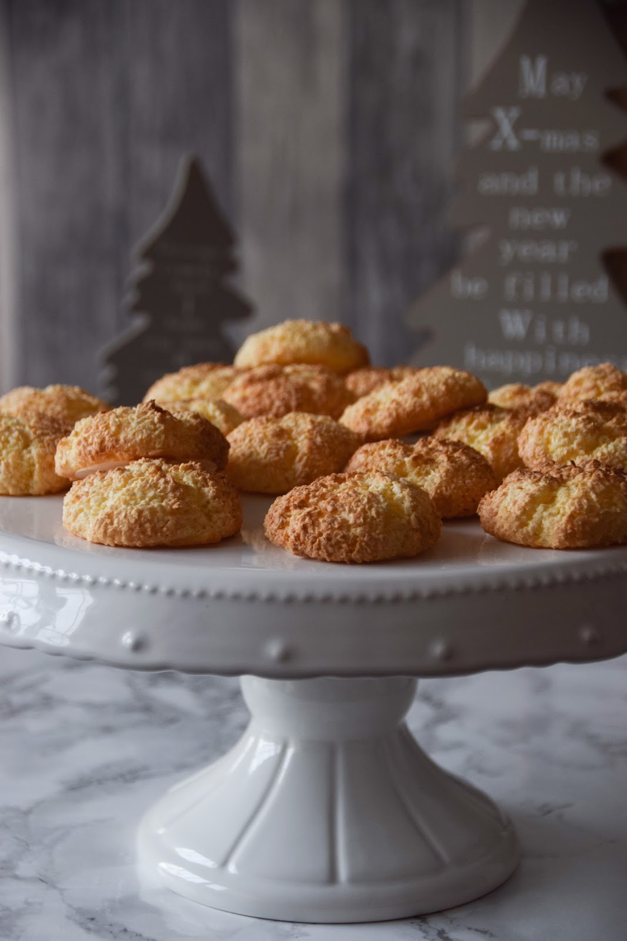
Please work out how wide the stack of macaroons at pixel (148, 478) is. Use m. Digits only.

0.056

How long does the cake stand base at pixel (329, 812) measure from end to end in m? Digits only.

0.135

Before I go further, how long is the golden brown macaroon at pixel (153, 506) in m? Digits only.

0.053

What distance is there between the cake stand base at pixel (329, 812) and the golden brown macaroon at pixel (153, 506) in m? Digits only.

0.183

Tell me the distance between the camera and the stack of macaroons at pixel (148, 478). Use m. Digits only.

0.511

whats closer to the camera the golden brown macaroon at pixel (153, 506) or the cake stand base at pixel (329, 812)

golden brown macaroon

